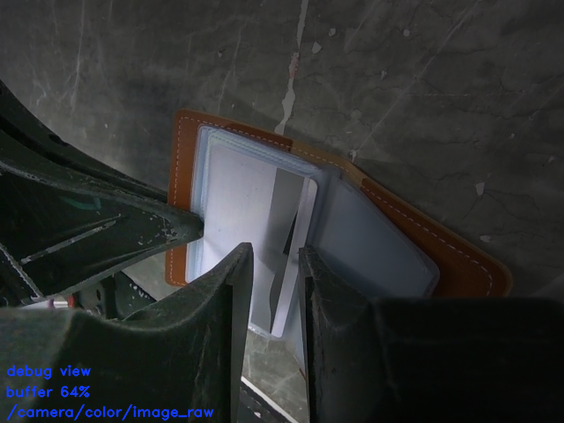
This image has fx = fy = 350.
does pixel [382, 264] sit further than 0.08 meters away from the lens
Yes
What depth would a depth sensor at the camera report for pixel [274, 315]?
0.170 meters
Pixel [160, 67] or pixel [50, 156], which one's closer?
Pixel [50, 156]
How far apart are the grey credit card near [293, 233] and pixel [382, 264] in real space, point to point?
0.041 meters
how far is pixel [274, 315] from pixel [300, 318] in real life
0.016 meters
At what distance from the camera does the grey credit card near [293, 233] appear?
0.146 meters
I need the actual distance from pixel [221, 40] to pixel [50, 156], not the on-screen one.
0.095 meters
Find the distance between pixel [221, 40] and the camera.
0.164 meters
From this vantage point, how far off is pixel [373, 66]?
0.127 meters
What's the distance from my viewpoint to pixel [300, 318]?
0.161 meters
